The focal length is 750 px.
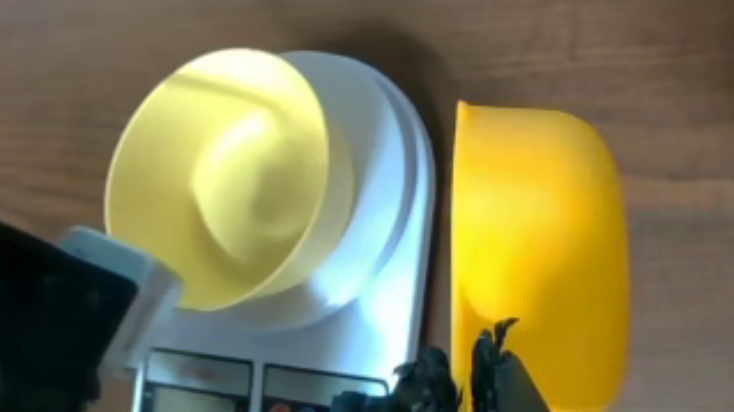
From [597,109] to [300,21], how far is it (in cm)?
18.9

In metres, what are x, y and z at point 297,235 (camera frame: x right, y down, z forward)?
(-0.031, 0.014, 0.361)

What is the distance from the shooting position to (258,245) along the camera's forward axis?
1.220ft

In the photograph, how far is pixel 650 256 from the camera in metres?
0.322

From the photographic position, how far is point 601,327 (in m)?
0.111

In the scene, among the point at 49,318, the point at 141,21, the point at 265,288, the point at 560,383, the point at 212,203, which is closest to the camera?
the point at 560,383

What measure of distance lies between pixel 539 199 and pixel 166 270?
189 millimetres

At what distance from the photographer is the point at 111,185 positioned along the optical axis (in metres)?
0.361

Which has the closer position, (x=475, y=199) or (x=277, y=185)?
(x=475, y=199)

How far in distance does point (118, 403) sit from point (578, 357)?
37.5 centimetres

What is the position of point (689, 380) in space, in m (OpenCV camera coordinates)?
(0.135, 0.073, 0.304)

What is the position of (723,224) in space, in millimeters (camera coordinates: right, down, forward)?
(155, 8, 311)

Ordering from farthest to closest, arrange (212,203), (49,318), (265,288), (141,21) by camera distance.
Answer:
(141,21) > (212,203) > (265,288) > (49,318)

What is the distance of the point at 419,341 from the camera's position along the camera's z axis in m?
0.355

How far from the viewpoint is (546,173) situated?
117mm

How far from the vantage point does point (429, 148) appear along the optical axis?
1.198 feet

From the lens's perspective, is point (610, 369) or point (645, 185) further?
point (645, 185)

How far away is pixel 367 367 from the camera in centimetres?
34.9

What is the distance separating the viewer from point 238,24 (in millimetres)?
467

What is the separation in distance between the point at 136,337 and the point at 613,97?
232 millimetres

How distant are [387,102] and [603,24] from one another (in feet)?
0.378

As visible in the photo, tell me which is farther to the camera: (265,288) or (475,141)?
(265,288)

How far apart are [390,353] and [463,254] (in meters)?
0.238
